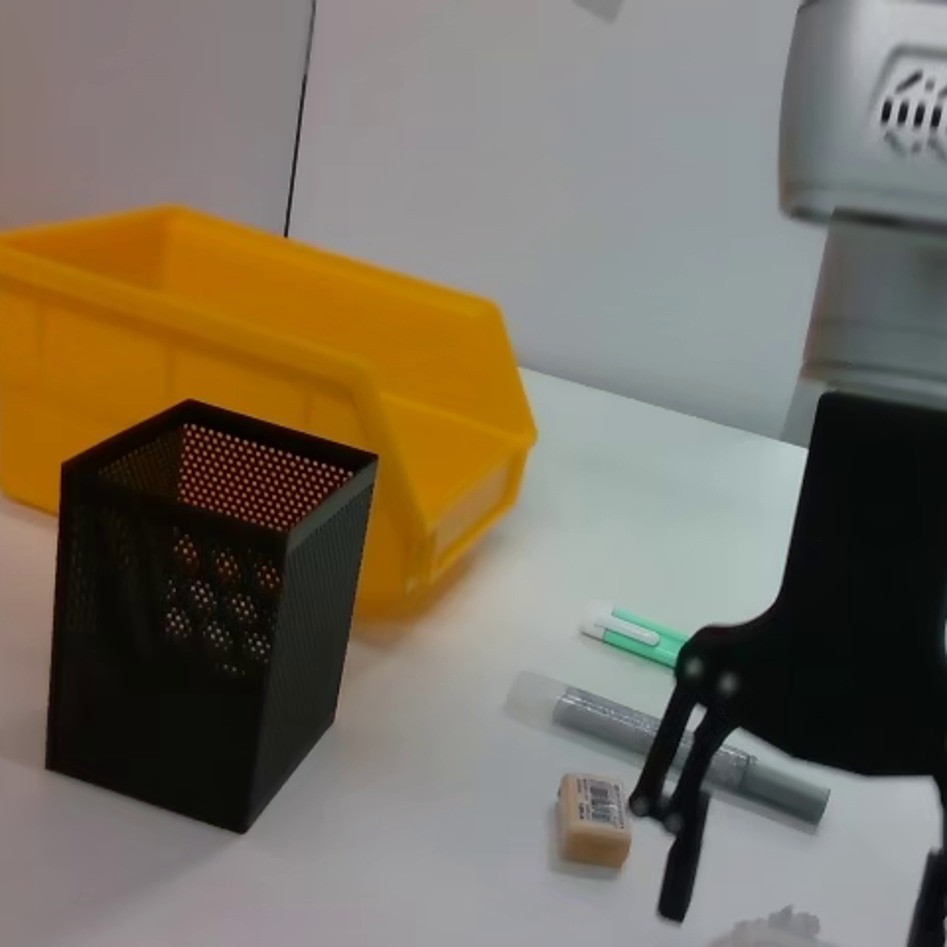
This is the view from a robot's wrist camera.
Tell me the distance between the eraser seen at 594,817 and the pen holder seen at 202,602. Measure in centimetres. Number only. 14.8
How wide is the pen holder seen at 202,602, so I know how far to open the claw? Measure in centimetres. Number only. 9.9
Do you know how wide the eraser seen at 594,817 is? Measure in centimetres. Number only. 2.5
